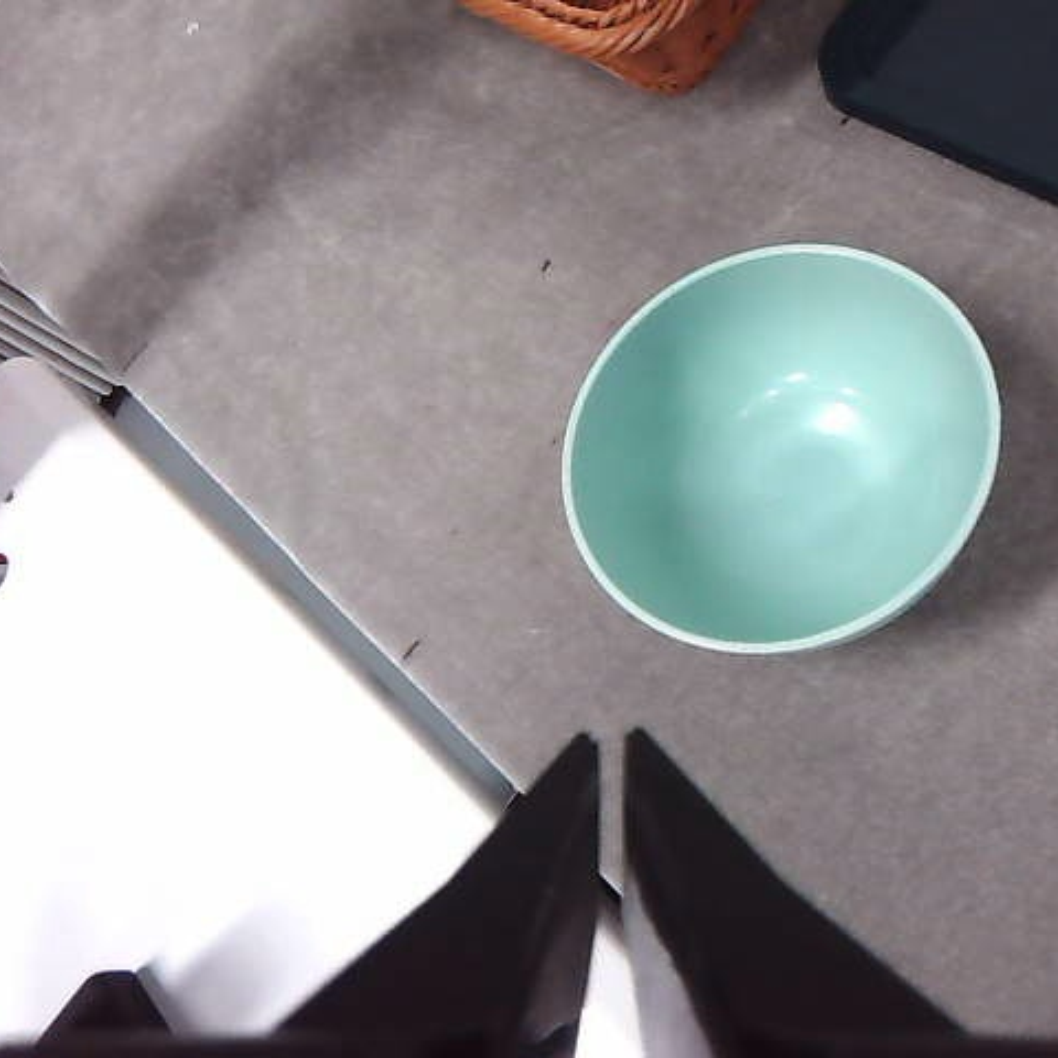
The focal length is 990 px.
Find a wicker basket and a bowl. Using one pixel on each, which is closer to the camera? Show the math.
Wicker basket: at (660, 45), depth ≈ 35.8 cm
Bowl: at (781, 439), depth ≈ 32.4 cm
Comparison: 32.4 < 35.8
Closer: bowl
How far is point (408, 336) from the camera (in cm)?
40.7
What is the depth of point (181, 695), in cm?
39.1
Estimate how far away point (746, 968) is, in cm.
7.3
